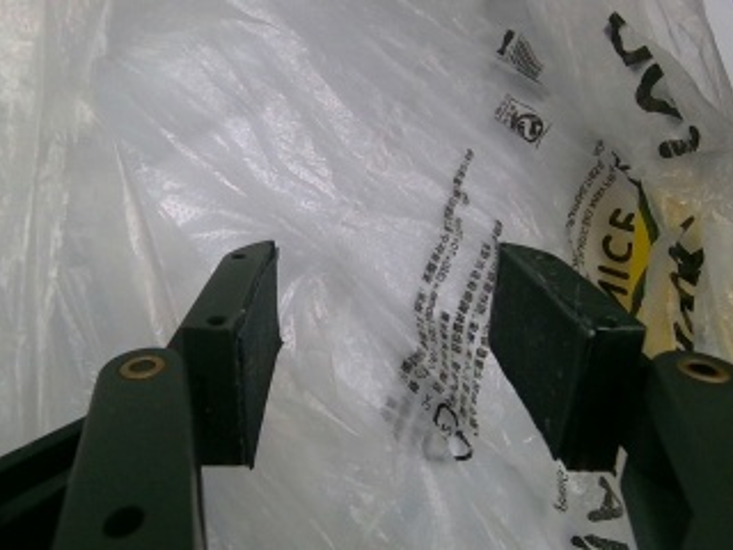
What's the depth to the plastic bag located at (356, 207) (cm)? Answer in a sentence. The distance between the lens and the plastic bag located at (356, 207) is 14.9 cm.
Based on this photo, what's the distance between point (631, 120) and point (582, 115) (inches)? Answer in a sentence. As the crow flies, point (631, 120) to point (582, 115) is 1.0 in.
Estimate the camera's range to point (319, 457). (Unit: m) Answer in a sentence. Point (319, 457) lies at roughly 0.118 m from the camera.
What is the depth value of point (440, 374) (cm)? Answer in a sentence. The depth of point (440, 374) is 14.1 cm.
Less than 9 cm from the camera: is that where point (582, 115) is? No.
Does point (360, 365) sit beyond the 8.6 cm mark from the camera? Yes.
